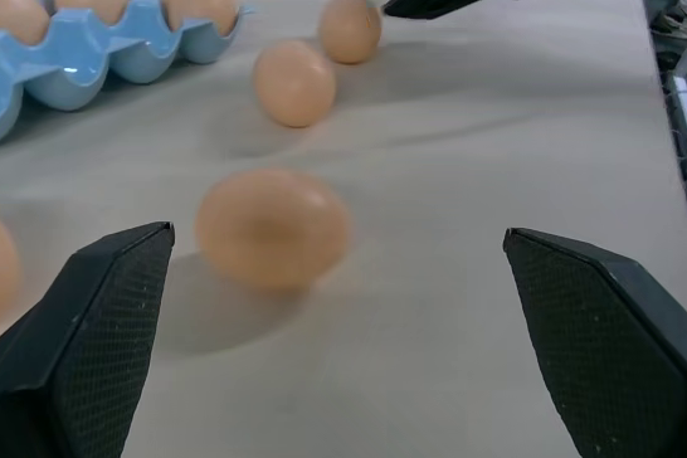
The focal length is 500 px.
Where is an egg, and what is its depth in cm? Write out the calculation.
Location: (273, 227)
Edge pixels: (195, 222), (349, 237)
Apparent size = √((349 - 195)² + (237 - 222)²) = 155 px
Actual size ≈ 5.2 cm
Depth = focal length × actual size / apparent size = 500 × 5.2 / 155 = 16.8 cm
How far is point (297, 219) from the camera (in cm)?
15.6
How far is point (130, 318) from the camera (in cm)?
7.7
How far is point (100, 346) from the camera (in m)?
0.067
